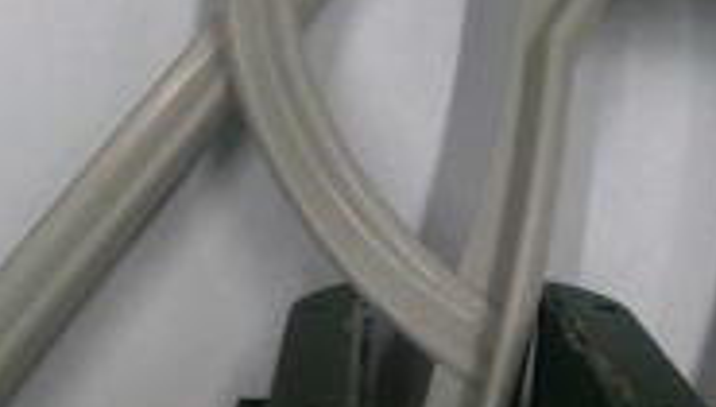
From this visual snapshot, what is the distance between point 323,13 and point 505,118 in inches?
1.86

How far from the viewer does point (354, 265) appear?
93 mm

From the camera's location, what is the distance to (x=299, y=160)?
96mm

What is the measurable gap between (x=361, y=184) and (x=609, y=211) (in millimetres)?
46

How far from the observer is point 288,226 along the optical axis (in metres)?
0.124

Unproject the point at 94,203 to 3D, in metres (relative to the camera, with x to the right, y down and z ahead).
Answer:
(-0.031, 0.000, 0.099)

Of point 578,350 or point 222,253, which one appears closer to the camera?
point 578,350

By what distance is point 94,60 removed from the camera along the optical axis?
13.6cm

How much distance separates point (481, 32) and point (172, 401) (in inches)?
2.86

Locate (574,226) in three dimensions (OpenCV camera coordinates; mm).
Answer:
(32, 4, 123)

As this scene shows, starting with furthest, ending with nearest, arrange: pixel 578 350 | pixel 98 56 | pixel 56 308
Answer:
pixel 98 56 > pixel 56 308 > pixel 578 350

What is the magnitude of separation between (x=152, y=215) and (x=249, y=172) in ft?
0.051

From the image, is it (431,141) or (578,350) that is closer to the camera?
(578,350)

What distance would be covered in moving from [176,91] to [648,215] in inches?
2.72

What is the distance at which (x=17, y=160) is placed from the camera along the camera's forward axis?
13.0cm

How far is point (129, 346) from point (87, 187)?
0.096 feet

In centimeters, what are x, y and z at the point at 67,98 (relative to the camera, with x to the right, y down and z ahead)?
(-4.5, -1.6, 13.4)

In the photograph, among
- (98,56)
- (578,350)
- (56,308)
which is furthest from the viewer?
(98,56)

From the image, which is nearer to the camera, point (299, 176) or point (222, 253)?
point (299, 176)

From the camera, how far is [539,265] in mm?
93

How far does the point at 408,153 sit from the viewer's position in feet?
0.420

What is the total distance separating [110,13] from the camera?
139 mm

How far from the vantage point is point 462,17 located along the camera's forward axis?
135 mm
